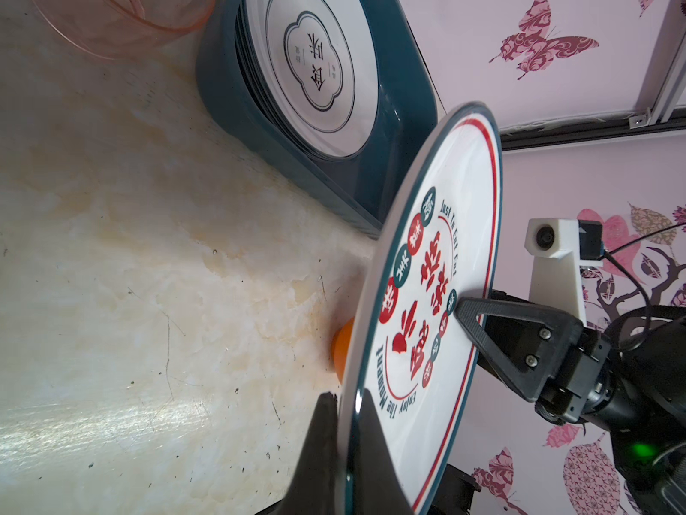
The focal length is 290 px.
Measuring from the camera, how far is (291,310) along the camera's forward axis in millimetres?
325

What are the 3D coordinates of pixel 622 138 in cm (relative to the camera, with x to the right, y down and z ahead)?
(68.7, -27.3, 70.3)

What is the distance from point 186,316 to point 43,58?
6.74 inches

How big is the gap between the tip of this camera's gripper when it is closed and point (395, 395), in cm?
6.7

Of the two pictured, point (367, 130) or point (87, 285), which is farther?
point (367, 130)

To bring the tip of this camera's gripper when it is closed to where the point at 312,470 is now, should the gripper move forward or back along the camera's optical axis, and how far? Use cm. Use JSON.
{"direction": "back", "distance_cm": 3.2}

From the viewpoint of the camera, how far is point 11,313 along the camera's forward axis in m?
0.154

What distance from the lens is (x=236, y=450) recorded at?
279 mm

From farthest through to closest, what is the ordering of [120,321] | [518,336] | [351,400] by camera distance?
[518,336] → [120,321] → [351,400]

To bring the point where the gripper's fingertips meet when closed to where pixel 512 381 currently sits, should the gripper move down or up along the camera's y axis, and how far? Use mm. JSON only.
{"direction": "down", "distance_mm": 36}

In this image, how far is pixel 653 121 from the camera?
659mm

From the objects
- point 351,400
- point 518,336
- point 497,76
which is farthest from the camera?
point 497,76

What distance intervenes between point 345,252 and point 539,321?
0.790ft

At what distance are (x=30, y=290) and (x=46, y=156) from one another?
0.071m

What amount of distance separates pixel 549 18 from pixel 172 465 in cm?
83.2

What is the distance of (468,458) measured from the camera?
751 millimetres

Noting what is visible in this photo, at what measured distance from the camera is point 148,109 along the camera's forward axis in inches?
7.72

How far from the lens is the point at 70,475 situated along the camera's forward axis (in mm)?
181

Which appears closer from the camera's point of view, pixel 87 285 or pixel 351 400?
pixel 351 400

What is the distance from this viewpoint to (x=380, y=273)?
8.3 centimetres

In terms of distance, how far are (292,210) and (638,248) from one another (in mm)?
803

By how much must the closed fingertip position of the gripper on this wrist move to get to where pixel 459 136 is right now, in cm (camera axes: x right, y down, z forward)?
(5.7, -10.1, 3.8)

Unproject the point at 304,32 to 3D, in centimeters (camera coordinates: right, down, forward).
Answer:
(-3.8, -20.6, 27.3)

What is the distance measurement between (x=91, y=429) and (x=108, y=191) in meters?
0.143

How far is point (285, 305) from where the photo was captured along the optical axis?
12.48 inches

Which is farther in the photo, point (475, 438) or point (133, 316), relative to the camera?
point (475, 438)

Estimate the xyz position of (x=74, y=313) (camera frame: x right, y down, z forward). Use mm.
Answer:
(-164, 32, 175)
